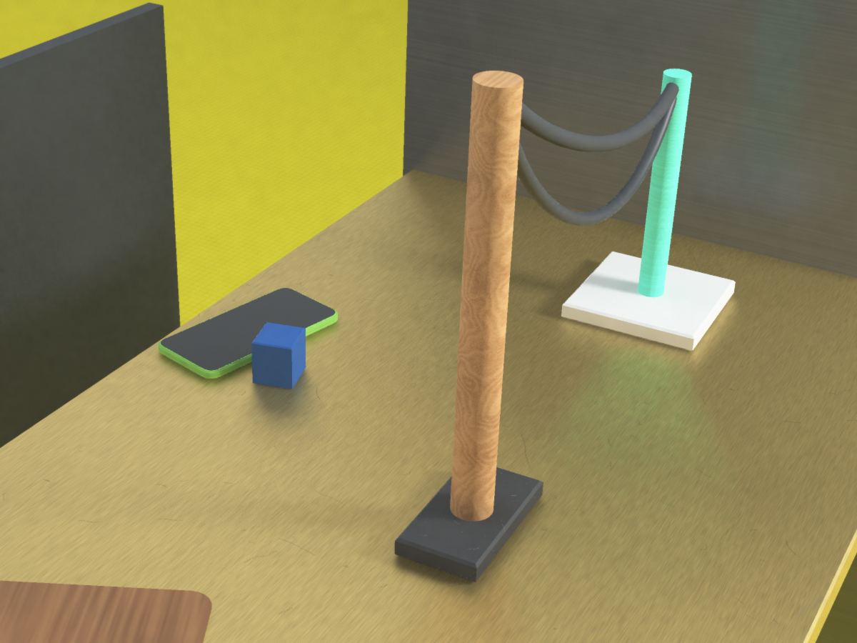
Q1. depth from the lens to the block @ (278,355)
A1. The depth is 1.13 m.

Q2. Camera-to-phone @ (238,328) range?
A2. Maybe 1.21 m.

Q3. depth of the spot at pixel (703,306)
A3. Somewhere near 1.26 m.

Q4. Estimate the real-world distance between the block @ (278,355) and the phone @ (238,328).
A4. About 0.09 m apart.

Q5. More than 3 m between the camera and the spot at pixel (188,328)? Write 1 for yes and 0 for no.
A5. 0

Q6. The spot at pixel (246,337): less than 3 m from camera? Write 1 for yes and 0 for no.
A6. 1

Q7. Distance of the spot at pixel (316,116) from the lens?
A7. About 3.45 m.

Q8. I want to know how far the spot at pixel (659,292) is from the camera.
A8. Its depth is about 1.27 m.

